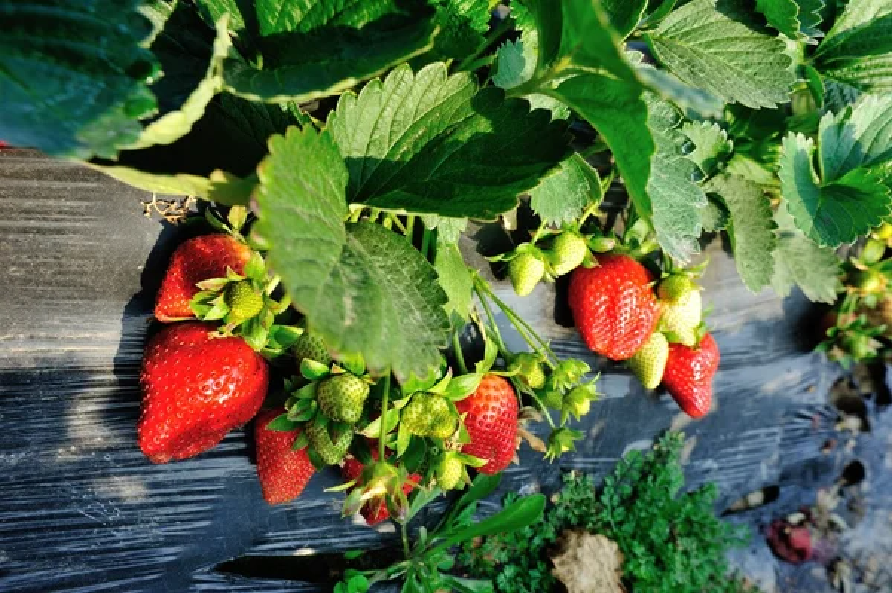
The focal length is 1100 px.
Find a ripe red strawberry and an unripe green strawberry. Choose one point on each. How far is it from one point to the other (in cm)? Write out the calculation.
Ripe red strawberry: at (196, 390), depth ≈ 35.9 cm
Unripe green strawberry: at (680, 309), depth ≈ 44.3 cm
Offset in the image plane ≈ 17.7 cm
Depth offset = 44.3 - 35.9 = 8.4 cm
Total distance = √(offset in the image plane² + depth offset²) = √(17.7² + 8.4²) = 19.6 cm
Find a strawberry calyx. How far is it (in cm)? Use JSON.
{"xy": [381, 491], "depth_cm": 35.2}
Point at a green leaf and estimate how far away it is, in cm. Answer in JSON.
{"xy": [345, 262], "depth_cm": 28.9}
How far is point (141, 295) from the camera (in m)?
0.38
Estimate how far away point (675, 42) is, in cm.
36.7
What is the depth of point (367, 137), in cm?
32.2
